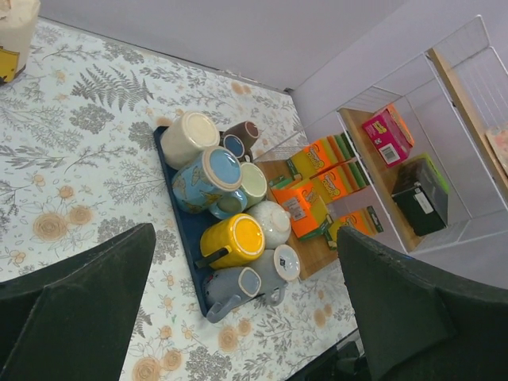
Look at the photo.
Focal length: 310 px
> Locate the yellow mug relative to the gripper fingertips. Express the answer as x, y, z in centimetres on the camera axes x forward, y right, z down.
(35.5, -2.1, 6.1)
